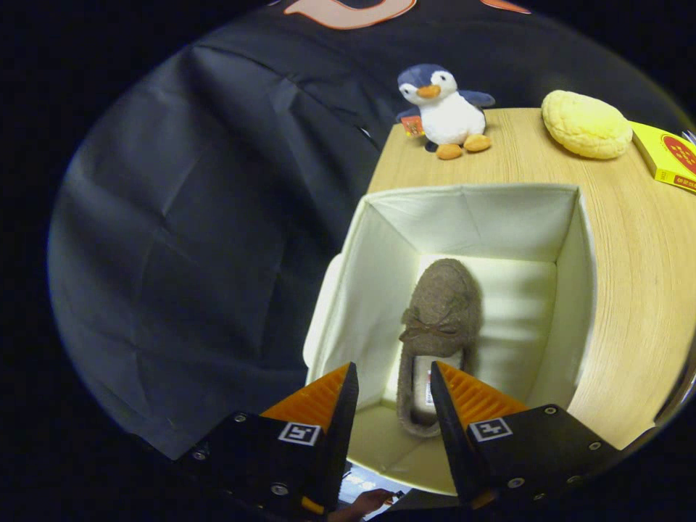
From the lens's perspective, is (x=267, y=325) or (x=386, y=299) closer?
(x=386, y=299)

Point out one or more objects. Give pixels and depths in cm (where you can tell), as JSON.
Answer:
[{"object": "yellow packet", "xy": [677, 161]}, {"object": "wooden table", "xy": [654, 268]}, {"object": "round yellow cushion", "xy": [586, 125]}, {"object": "open storage box", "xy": [578, 290], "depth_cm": 10.7}, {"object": "plush penguin", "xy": [445, 110], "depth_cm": 30.6}]

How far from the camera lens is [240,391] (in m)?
0.53

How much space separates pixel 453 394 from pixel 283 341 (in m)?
0.65

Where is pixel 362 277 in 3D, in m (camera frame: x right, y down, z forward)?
(0.013, 0.018, 0.225)

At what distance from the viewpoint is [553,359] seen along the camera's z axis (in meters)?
0.13

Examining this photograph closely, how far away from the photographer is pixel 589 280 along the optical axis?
84mm

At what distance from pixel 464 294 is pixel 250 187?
2.229 ft

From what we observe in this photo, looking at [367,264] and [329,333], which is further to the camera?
[367,264]

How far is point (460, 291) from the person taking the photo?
0.23 meters

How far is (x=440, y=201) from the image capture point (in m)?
0.18

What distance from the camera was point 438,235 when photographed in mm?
249

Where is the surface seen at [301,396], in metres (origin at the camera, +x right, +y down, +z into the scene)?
(-0.027, 0.077, 0.101)

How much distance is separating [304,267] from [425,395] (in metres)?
0.65

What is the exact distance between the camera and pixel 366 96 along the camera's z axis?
654 millimetres

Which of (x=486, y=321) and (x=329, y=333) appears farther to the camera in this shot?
(x=486, y=321)

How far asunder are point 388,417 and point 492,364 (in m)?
0.15

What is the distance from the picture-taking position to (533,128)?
27.8 cm
